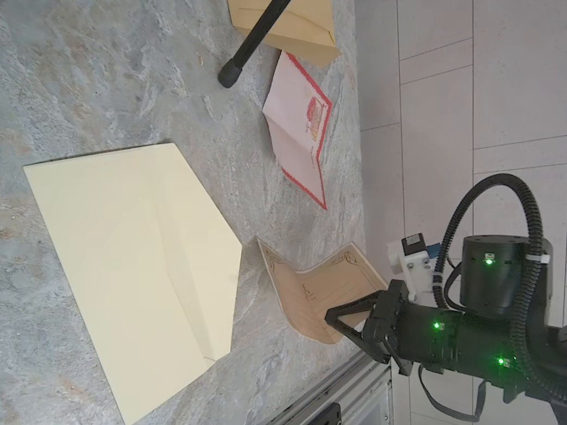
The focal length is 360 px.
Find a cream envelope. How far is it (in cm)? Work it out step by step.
Position in the image: (141, 268)
Opposite edges: (109, 152), (199, 376)
Apparent size = √((199 - 109)² + (376 - 152)²) = 241 px
Real size ≈ 22.1 cm
Distance from the camera = focal length · real size / apparent size = 360 · 22.1 / 241 = 33.0 cm
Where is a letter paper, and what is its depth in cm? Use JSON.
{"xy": [308, 291], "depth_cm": 51.6}
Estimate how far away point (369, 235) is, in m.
0.748
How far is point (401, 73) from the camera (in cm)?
64.9
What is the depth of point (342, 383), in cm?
60.9
